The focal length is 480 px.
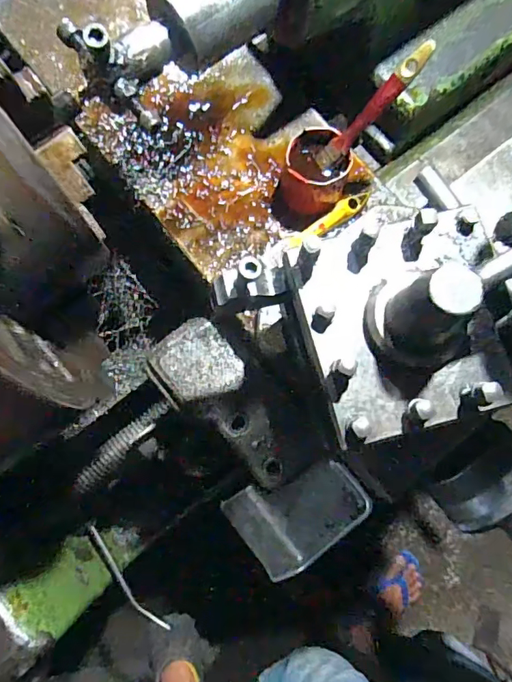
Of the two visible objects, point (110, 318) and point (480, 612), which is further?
point (480, 612)

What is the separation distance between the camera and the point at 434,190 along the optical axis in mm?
423

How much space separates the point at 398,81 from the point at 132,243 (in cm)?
46.0

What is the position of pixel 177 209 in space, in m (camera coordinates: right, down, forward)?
(-0.082, -0.137, 0.504)

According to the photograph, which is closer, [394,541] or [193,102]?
[193,102]

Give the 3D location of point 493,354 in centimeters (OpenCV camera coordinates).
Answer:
(15.6, 0.9, 31.8)

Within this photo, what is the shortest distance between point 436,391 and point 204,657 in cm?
59.5

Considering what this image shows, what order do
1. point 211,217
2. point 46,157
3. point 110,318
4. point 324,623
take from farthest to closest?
point 324,623 > point 110,318 > point 211,217 > point 46,157

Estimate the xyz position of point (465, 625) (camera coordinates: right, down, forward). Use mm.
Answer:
(542, 736, 1251)

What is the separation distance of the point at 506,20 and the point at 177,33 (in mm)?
428

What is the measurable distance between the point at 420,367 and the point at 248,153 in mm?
325

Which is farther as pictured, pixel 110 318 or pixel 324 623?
pixel 324 623

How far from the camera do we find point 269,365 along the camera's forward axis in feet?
1.70

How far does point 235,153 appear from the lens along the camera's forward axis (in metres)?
0.52

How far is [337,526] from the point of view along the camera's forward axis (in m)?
0.50

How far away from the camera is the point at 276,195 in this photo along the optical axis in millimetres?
509

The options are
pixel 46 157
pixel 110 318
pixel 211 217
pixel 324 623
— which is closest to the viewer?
pixel 46 157

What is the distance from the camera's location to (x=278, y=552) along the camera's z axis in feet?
1.71

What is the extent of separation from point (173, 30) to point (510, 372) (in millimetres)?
357

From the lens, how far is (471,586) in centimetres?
127.9

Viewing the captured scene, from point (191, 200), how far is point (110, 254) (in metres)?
0.16

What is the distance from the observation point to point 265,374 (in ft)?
1.70

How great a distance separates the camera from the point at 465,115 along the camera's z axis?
1.956 ft
